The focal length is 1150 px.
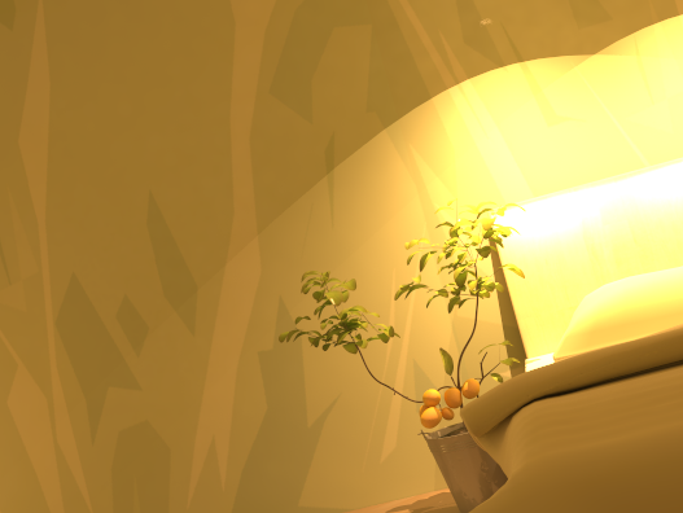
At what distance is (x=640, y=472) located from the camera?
165cm

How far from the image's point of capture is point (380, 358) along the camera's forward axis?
406cm

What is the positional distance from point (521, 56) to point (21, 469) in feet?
7.73

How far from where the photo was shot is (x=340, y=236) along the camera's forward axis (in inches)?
161

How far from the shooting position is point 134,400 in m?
4.20

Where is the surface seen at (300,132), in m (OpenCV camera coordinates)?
(-0.15, -0.44, 4.10)

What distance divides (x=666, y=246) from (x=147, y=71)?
193 cm

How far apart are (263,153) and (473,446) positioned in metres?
1.34

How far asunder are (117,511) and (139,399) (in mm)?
416

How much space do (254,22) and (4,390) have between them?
1.65 m

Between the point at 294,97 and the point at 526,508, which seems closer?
the point at 526,508

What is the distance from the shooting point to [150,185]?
418 cm

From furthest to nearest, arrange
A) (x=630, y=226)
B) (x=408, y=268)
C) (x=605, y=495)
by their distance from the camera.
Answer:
(x=408, y=268)
(x=630, y=226)
(x=605, y=495)

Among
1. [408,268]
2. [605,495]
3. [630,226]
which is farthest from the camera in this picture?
[408,268]

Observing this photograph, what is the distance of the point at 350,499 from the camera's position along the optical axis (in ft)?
13.4

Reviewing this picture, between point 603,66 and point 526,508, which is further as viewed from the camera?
point 603,66

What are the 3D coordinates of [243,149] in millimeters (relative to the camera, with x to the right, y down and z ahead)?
(-356, -386, 4131)

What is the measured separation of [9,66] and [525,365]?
220cm

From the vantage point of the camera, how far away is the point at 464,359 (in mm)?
4016

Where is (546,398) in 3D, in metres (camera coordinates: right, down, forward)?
(0.43, 0.30, 2.42)

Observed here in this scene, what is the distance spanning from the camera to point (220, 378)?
163 inches

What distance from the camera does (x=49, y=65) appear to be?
167 inches

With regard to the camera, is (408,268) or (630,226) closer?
(630,226)
